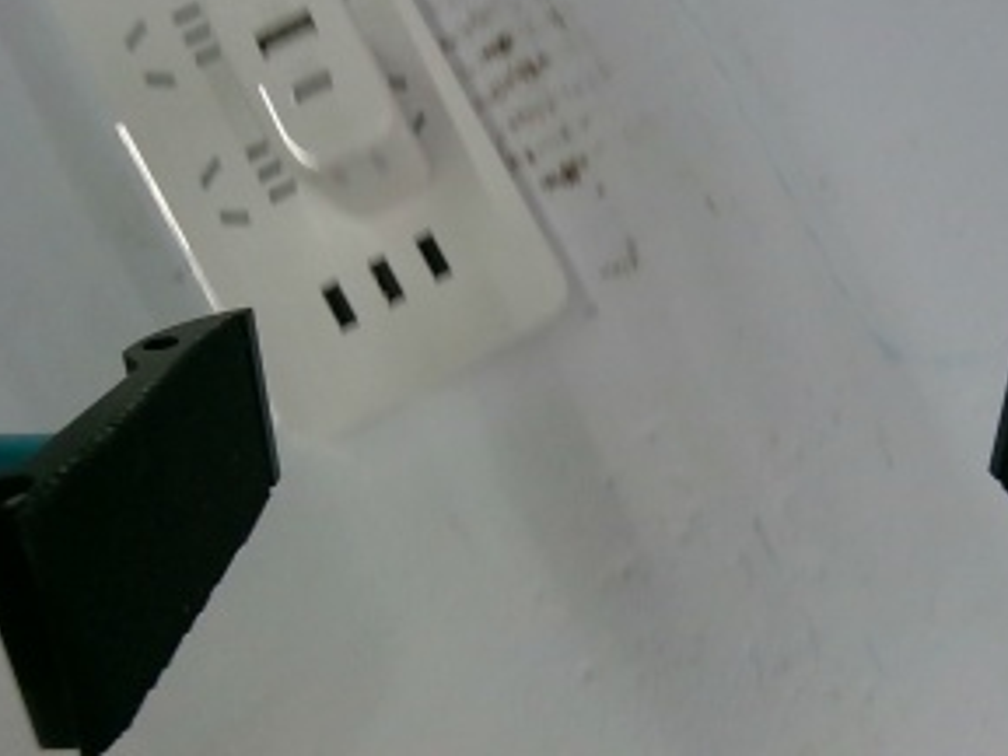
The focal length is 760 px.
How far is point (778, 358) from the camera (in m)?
0.242
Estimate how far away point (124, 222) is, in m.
0.224
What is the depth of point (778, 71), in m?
0.249
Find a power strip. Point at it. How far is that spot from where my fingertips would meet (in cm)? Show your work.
Where the fingertips would meet: at (615, 379), depth ≈ 11.2 cm
Power strip: at (327, 180), depth ≈ 20.2 cm
Ahead = object depth − fingertip depth = 20.2 − 11.2 = 9.0 cm
Right of the fingertips ≈ -7.0 cm
Down from the fingertips ≈ -4.8 cm
Straight-line distance = √(ahead² + right² + down²) = √(9.0² + (-7.0)² + (-4.8)²) = 12.4 cm
